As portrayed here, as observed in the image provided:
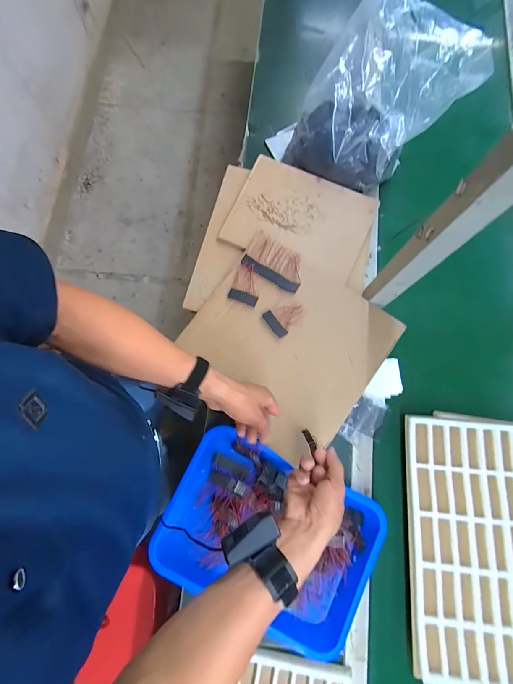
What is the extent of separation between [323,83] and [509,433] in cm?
77.9

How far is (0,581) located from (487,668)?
730mm

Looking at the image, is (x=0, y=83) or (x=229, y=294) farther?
(x=0, y=83)

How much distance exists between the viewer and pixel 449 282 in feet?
1.999

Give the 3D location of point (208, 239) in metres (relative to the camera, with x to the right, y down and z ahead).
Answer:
(-0.105, -0.222, 0.682)

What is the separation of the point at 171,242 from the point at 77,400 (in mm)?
1426

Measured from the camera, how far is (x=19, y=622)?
0.560 ft

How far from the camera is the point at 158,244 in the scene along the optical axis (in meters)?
1.548

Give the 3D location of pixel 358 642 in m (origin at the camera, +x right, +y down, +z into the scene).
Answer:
(0.183, 0.539, 0.566)

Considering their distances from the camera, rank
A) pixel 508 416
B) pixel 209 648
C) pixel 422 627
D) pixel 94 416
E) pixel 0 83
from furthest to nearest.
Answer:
pixel 0 83
pixel 508 416
pixel 422 627
pixel 209 648
pixel 94 416

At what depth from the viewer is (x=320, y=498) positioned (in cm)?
41.5

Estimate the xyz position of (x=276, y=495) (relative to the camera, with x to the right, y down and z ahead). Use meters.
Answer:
(0.036, 0.282, 0.579)

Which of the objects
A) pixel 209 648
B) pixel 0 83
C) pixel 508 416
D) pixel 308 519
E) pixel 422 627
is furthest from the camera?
pixel 0 83

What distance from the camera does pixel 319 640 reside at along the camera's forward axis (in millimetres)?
532

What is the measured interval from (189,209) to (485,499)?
159.5cm

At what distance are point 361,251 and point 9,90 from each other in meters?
1.473

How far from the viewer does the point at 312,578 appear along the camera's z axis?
57.6 cm

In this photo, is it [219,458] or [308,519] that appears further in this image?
[219,458]

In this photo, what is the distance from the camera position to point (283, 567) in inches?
14.15

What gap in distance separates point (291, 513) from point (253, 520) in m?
0.059

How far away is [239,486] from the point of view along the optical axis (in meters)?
0.585

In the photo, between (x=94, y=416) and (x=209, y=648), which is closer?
(x=94, y=416)

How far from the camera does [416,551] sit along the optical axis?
552 mm
